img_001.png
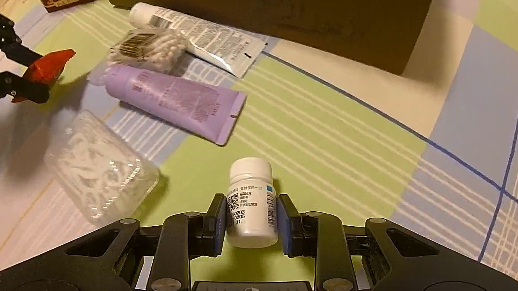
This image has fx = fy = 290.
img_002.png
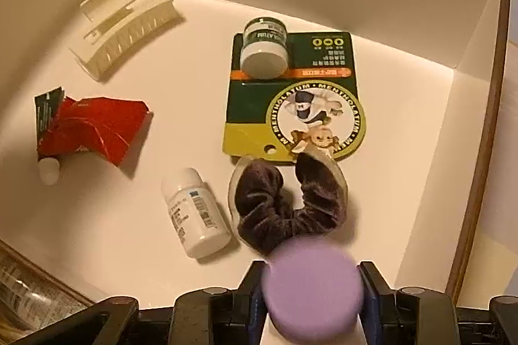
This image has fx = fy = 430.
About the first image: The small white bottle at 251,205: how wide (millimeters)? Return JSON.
{"estimate_mm": 21}
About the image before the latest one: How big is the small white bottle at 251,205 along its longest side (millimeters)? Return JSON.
{"estimate_mm": 41}
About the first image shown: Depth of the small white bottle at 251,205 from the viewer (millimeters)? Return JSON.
{"estimate_mm": 119}
